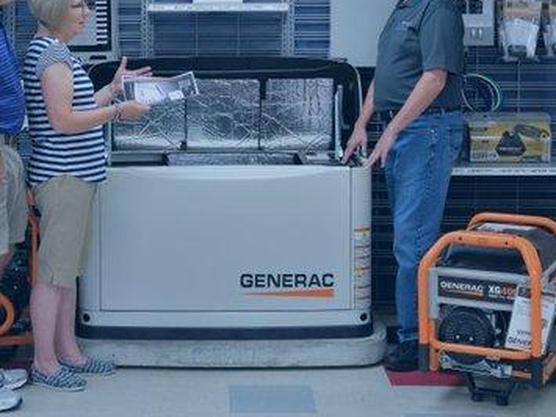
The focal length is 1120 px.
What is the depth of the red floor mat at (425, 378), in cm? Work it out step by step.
Endpoints: (388, 379), (464, 379)
Real size ≈ 29.0 cm
Apparent size = 464 − 388 = 76 px
Depth = focal length × real size ÷ apparent size = 1120 × 29.0 ÷ 76 = 427.4 cm
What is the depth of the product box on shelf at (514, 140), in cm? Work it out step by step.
Endpoints: (467, 137), (552, 137)
Real size ≈ 36.1 cm
Apparent size = 552 − 467 = 85 px
Depth = focal length × real size ÷ apparent size = 1120 × 36.1 ÷ 85 = 475.7 cm
